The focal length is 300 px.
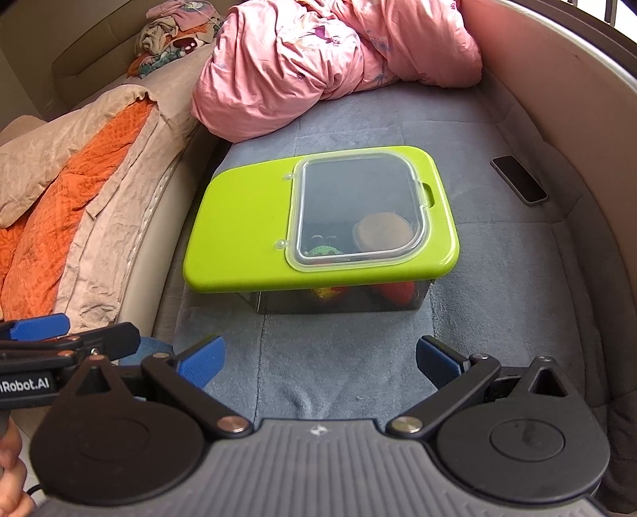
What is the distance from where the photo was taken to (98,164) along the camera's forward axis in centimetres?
61.4

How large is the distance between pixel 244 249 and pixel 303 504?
367 mm

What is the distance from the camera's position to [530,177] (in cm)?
51.0

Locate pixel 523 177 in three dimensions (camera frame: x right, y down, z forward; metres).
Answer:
(0.445, -0.205, 0.514)

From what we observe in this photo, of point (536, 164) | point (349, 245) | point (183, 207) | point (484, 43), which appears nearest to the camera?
point (349, 245)

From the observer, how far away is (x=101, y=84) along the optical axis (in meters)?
1.47

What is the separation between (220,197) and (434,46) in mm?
675

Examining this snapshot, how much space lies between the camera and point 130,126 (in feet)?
2.35

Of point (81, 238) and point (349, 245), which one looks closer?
point (349, 245)

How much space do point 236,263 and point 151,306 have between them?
25.39 inches

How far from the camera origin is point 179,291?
944 mm

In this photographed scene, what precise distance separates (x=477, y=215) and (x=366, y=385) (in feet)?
1.18

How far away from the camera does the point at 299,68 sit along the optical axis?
58.8 centimetres

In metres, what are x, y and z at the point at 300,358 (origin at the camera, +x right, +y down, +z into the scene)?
(-0.030, 0.134, 0.445)

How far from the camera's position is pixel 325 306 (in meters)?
0.46

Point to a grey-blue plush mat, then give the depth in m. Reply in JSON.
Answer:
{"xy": [497, 278], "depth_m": 0.421}

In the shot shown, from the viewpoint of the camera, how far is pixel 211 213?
1.420 ft

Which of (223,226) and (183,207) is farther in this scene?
(183,207)
